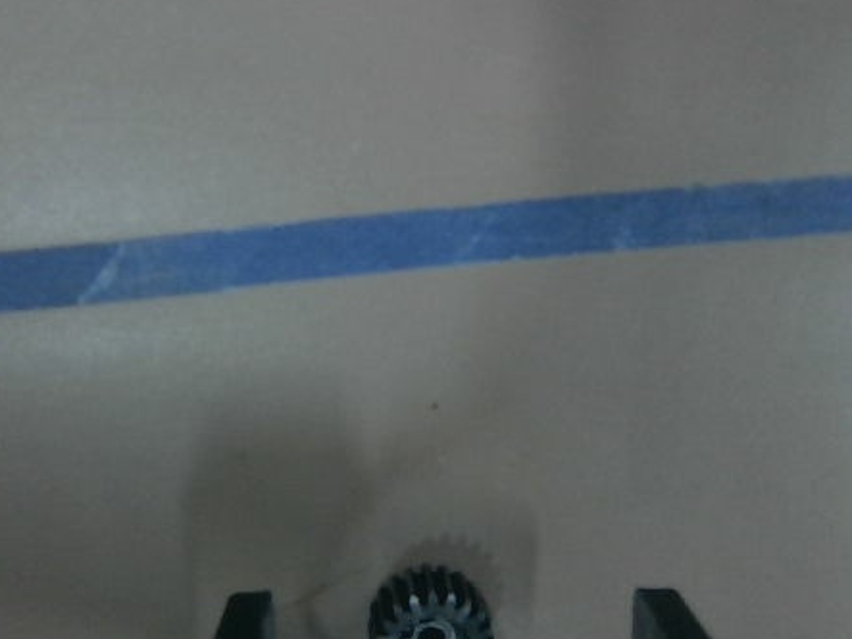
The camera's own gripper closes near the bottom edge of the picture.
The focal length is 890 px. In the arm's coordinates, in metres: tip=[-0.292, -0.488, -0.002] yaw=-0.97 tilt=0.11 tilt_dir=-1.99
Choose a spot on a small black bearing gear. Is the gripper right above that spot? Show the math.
Small black bearing gear: at (435, 634)
Going straight down, the gripper lands at: (449, 625)
Gap right in the picture ≈ -0.002 m
Gap up in the picture ≈ -0.002 m
Picture right, in the arm's axes = (cos(yaw), sin(yaw)) = (cos(-0.97), sin(-0.97)) = (0.565, -0.825)
Picture up, in the arm's axes = (-sin(yaw), cos(yaw)) = (0.825, 0.565)
Move = gap right × picture right + gap up × picture up = -0.002 × (0.565, -0.825) + (-0.002) × (0.825, 0.565) = (-0.003, 0.001) m
New position = tip + move = (-0.292, -0.488) + (-0.003, 0.001) = (-0.295, -0.487) m
Length of the move = √((-0.003)² + 0.001²) = 0.003 m
Lined up (within 0.02 m)? 0.003 < 0.02, so yes
